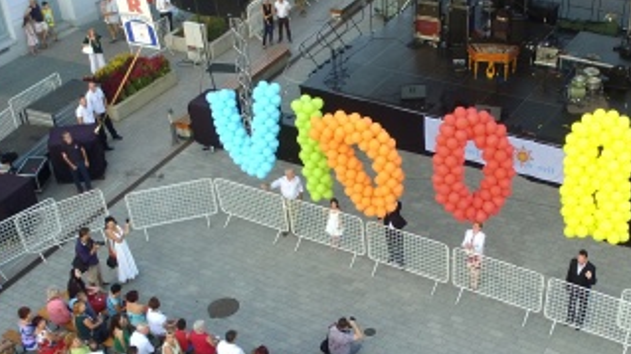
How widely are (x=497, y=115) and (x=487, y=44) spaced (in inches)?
92.3

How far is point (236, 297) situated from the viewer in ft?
49.9

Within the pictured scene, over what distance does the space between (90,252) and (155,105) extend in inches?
301

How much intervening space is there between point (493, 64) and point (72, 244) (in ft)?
34.1

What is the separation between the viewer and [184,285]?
15628mm

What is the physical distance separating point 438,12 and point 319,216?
8.20 metres

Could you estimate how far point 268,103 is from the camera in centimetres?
1560

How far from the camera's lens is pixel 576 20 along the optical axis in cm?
2270

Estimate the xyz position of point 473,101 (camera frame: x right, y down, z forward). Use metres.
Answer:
(3.69, -1.73, 19.30)

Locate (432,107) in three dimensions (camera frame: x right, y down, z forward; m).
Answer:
(2.71, -1.58, 19.24)

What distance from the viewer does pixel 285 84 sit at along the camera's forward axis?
22555mm

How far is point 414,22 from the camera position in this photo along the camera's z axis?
22.7m

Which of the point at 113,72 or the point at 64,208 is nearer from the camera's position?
the point at 64,208

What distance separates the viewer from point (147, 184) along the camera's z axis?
1888cm

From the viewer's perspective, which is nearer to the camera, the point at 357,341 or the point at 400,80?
the point at 357,341

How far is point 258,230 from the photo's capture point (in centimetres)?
1708

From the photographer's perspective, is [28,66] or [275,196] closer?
[275,196]

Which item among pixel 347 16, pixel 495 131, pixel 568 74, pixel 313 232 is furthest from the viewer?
pixel 347 16

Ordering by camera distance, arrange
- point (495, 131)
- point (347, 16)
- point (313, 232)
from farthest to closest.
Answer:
point (347, 16)
point (313, 232)
point (495, 131)

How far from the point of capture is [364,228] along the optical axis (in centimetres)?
1534

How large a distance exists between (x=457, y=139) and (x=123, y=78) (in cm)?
1070

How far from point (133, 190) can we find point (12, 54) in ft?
30.0

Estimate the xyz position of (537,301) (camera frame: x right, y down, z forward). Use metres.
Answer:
(3.78, 2.12, 13.84)
